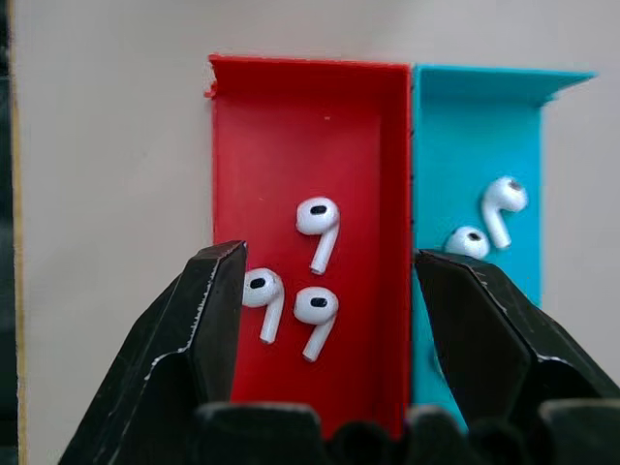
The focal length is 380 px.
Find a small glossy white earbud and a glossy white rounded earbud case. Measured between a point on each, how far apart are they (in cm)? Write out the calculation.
Small glossy white earbud: pixel (317, 213), depth ≈ 14.4 cm
Glossy white rounded earbud case: pixel (505, 194), depth ≈ 15.0 cm
Gap across the image ≈ 7.5 cm
Depth gap = 15.0 - 14.4 = 0.6 cm
Distance = sqrt(gap across the image^2 + depth gap^2) = sqrt(7.5^2 + 0.6^2) = 7.5 cm
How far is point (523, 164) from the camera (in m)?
0.159
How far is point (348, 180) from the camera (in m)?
0.151
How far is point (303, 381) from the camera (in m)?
0.148
